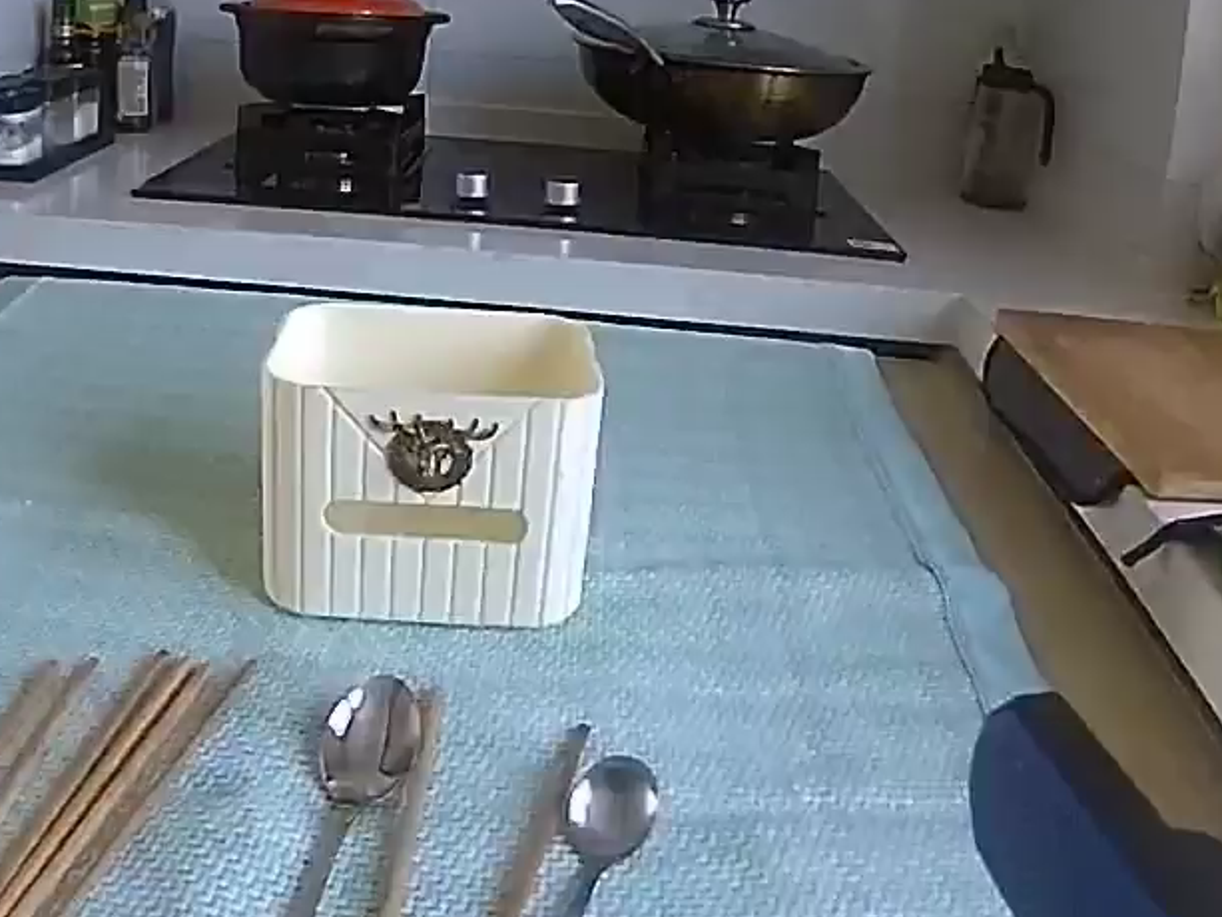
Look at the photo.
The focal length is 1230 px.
Suppose two grippers wait at opposite side edges of the image. Which one, right or left, has the shorter reach to the red-lidded pot at pixel x=331, y=36? left
To slide the red-lidded pot at pixel x=331, y=36 away from the centre of the photo, which side of it should I push, left or right? right
